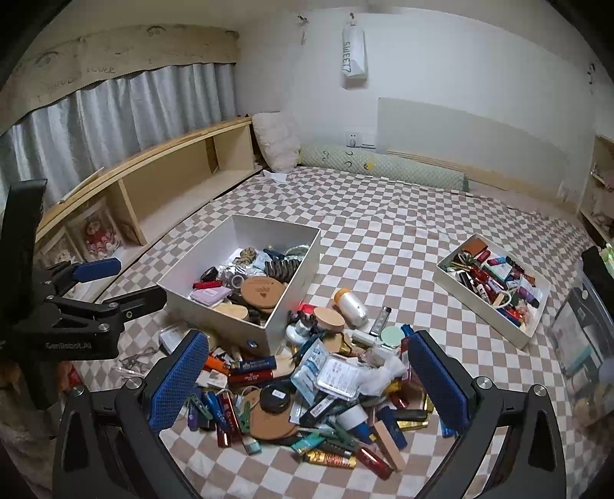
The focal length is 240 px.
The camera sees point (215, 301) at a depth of 18 inches.
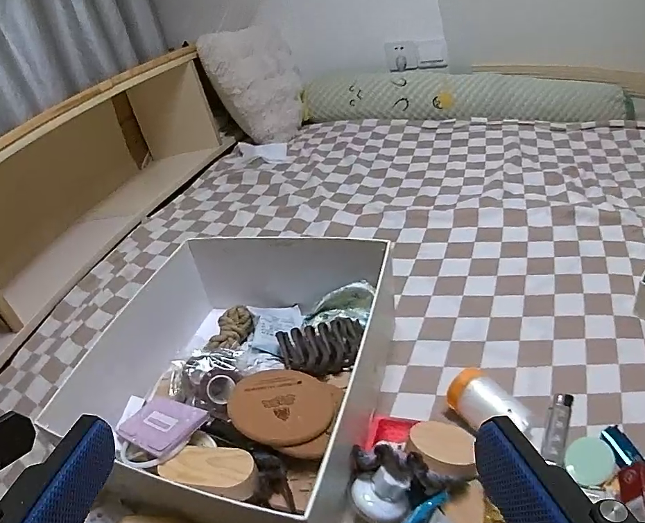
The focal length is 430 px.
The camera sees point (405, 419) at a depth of 15 inches.
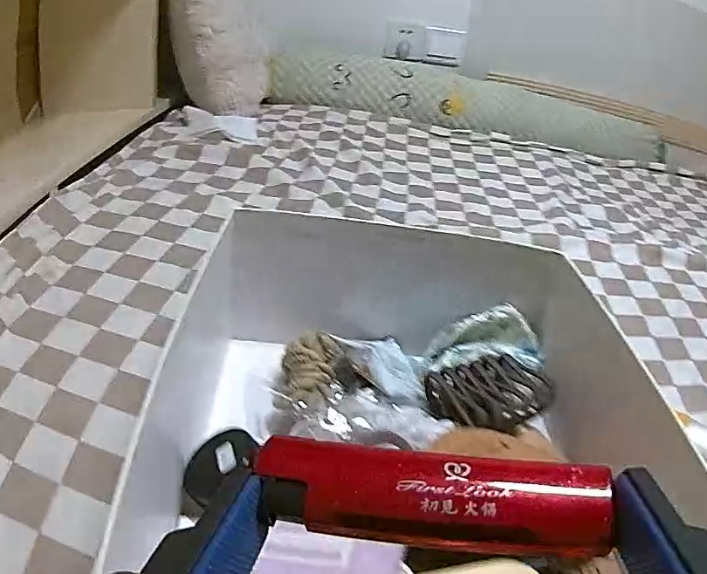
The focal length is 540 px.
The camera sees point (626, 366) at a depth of 12 inches.
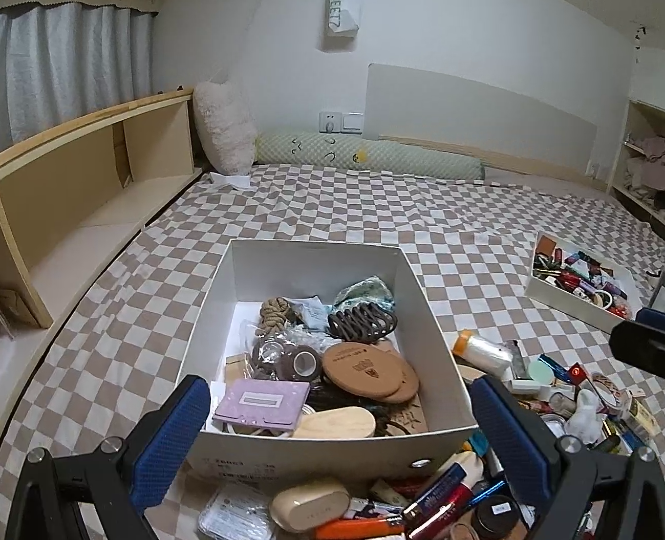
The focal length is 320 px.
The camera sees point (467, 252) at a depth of 27 inches.
